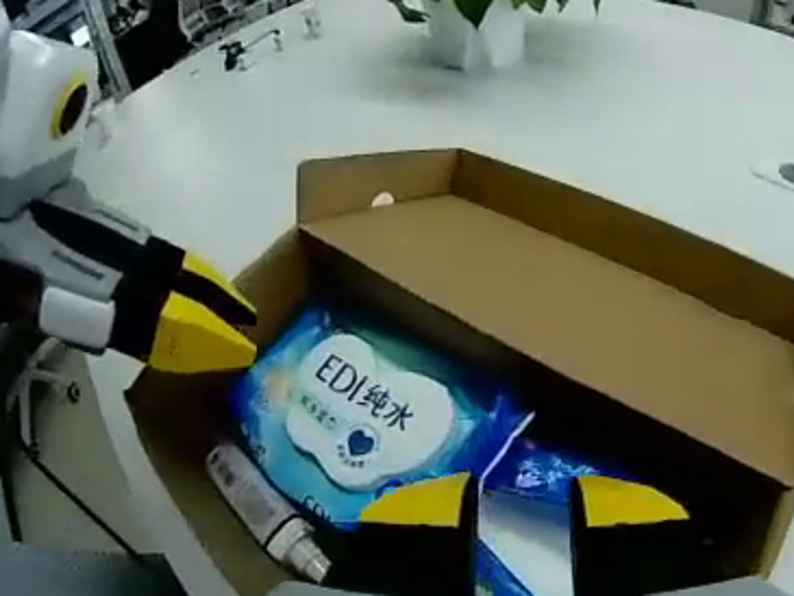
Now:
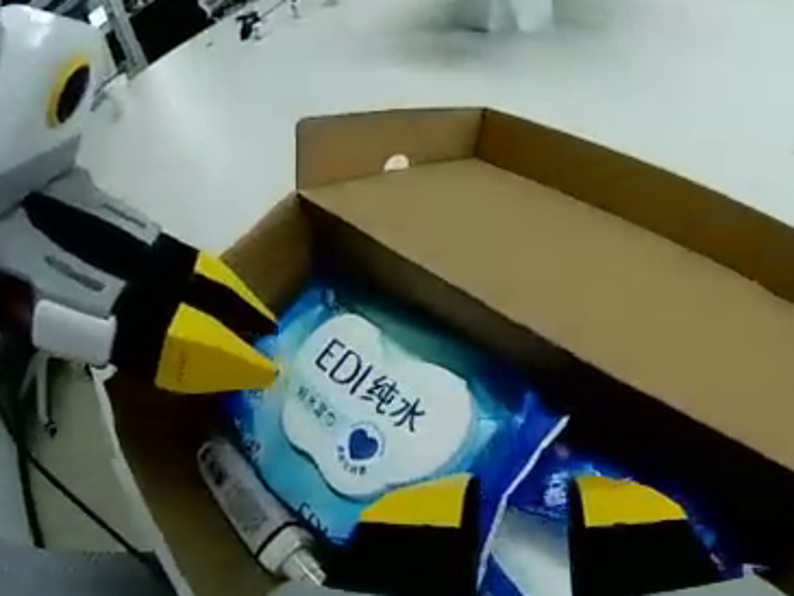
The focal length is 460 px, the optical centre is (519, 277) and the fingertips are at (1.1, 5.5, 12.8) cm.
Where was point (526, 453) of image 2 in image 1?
[499, 444]
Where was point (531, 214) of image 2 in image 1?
[502, 245]
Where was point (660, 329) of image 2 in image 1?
[612, 342]
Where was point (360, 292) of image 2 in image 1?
[353, 314]
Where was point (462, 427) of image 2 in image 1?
[445, 425]
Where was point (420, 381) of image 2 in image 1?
[408, 388]
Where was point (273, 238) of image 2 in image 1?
[275, 267]
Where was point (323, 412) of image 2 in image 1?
[324, 417]
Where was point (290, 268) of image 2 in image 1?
[291, 294]
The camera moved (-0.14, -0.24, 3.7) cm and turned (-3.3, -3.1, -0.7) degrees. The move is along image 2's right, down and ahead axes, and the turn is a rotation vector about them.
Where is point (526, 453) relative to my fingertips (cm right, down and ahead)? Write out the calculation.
Same point in image 1: (499, 444)
Lens distortion: small
Without the rotation = (499, 444) rotated by (3.3, 3.1, 0.7) degrees = (522, 414)
Parallax in y = 414 - 453 = -39 px
Pixels from centre = 414 - 277 = 137 px
Depth = (focal length * move down - pixels from centre * move ahead) / parallax = (460 * (-0.24) - 137 * 3.7) / (-39) = (-110.4 - 506.9) / (-39) = -617.3 / (-39) = 15.8 cm
Right of the camera ≈ 0.3 cm
Down from the camera ≈ 6.4 cm
From the fingertips = (right, down, depth) - fingertips = (0.3, 6.4, 15.8) - (1.1, 5.5, 12.8) = (-0.8, 0.9, 3.0) cm
Between the fingers? no
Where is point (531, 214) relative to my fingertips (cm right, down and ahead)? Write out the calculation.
Same point in image 1: (502, 245)
Lens distortion: small
Without the rotation = (502, 245) rotated by (3.3, 3.1, 0.7) degrees = (527, 218)
Parallax in x = 527 - 531 = -4 px, too small to triangulate
Estimated depth ≈ 25.7 cm
Right of the camera = (x - centre x) * depth / focal length = (531 - 519) * 25.7 / 460 = 0.7 cm
Down from the camera = (y - centre y) * depth / focal length = (214 - 277) * 25.7 / 460 = -3.5 cm
From the fingertips = (right, down, depth) - fingertips = (0.7, -3.5, 25.7) - (1.1, 5.5, 12.8) = (-0.4, -9.0, 12.9) cm
Between the fingers? no
